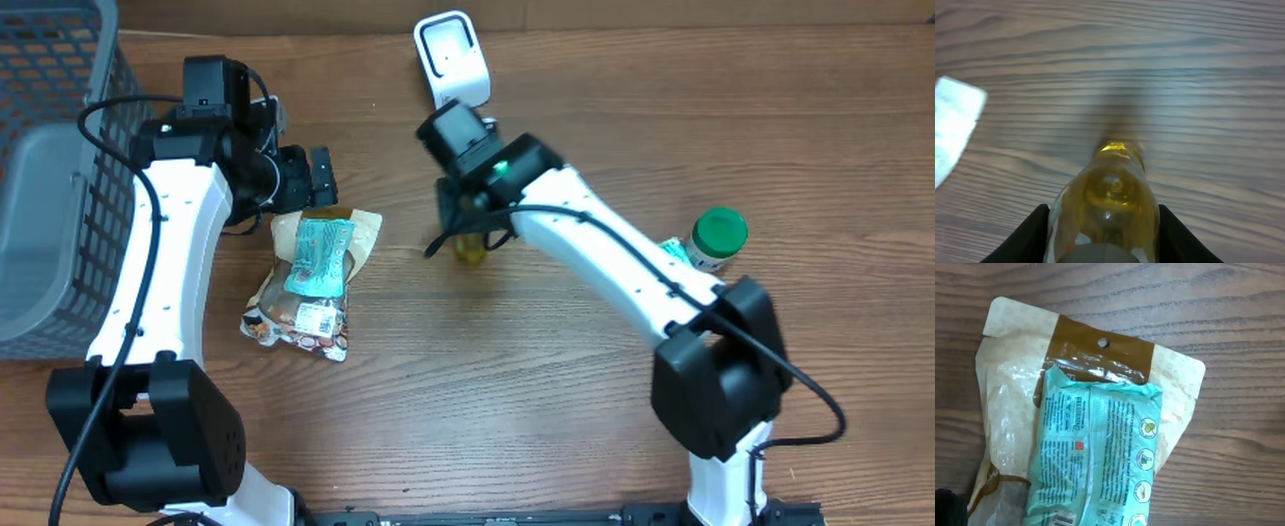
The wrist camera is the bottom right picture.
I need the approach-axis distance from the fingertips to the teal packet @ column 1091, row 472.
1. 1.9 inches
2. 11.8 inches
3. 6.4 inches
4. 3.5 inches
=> 4.
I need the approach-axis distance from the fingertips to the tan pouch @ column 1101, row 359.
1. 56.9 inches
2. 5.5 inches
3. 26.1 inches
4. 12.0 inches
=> 2.
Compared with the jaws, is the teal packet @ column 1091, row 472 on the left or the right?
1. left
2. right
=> 1.
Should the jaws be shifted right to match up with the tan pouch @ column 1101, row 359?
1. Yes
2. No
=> 2.
